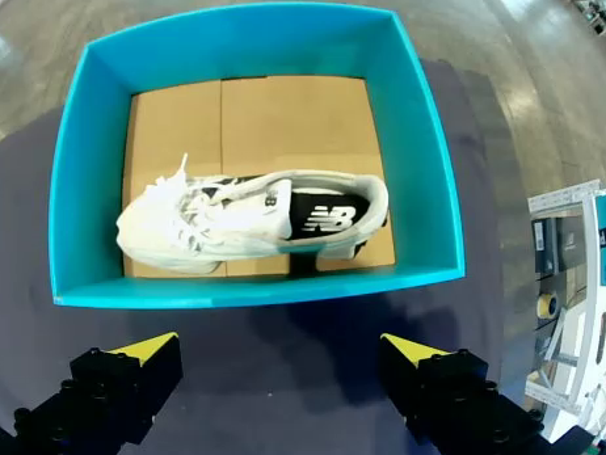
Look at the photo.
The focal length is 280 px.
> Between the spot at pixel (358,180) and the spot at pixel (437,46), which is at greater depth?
spot at pixel (437,46)
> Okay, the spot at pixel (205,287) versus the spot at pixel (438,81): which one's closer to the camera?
spot at pixel (205,287)
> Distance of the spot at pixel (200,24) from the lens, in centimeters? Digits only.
22.9
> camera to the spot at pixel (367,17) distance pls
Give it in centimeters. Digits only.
24.3
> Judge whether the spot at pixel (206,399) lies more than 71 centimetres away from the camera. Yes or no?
No.
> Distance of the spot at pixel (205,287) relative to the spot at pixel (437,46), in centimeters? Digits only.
56.7
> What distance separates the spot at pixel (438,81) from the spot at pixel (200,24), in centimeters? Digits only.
38.4
